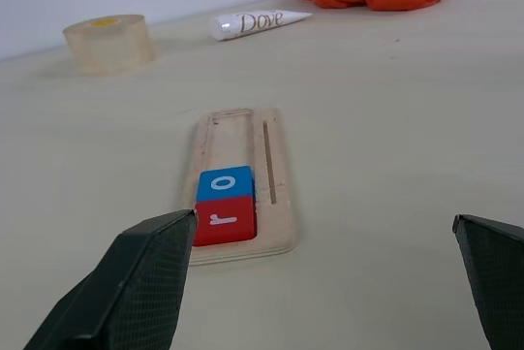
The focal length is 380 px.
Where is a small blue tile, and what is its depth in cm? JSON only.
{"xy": [232, 181], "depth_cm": 22.5}
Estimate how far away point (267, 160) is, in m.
0.259
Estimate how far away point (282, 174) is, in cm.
24.4
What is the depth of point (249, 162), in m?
0.262
